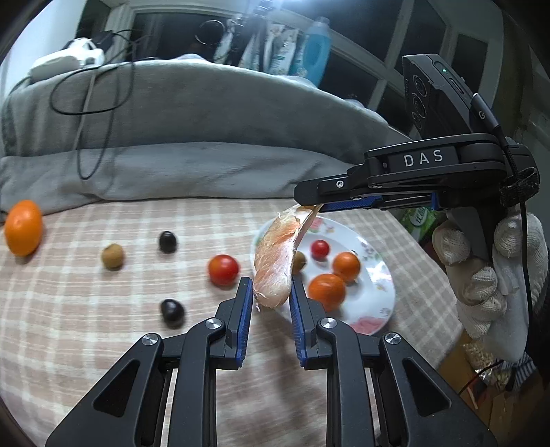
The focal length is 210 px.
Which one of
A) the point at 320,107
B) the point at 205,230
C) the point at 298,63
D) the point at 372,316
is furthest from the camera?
the point at 298,63

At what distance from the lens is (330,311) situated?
19.2 centimetres

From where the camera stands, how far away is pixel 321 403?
131 millimetres

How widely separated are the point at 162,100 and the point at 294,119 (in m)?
0.218

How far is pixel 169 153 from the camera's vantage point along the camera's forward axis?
0.864 feet

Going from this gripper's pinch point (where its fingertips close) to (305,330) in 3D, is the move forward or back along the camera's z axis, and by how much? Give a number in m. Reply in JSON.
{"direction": "back", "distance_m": 0.057}

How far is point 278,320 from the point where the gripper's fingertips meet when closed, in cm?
8.2

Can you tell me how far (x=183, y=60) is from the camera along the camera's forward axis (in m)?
0.211

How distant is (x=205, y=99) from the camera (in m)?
0.258

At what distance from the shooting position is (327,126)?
0.361 meters

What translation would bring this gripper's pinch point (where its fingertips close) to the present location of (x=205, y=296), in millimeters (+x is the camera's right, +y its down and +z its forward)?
(-64, 31, 62)

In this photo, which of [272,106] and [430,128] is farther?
[272,106]

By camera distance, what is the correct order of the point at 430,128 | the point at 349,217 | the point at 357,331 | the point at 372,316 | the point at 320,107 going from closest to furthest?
the point at 430,128, the point at 357,331, the point at 372,316, the point at 320,107, the point at 349,217

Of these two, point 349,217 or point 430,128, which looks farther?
point 349,217

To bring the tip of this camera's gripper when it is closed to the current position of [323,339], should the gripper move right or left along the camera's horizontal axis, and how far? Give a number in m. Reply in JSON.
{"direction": "right", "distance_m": 0.020}

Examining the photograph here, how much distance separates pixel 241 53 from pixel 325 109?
27.0 centimetres

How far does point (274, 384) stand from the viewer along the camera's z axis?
140 mm

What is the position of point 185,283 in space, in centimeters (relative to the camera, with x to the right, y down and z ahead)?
(-8.7, 5.5, 19.6)

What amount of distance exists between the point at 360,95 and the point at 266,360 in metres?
1.535

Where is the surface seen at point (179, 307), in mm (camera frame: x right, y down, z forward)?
(-78, 67, 159)

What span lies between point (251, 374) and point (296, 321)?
0.105m

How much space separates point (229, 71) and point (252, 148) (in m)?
0.134

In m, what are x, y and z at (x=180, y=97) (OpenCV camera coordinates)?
(-0.129, -0.188, 0.240)

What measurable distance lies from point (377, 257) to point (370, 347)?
8.72 inches

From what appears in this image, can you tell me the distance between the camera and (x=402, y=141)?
0.463 meters

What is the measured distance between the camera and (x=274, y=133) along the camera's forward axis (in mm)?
339
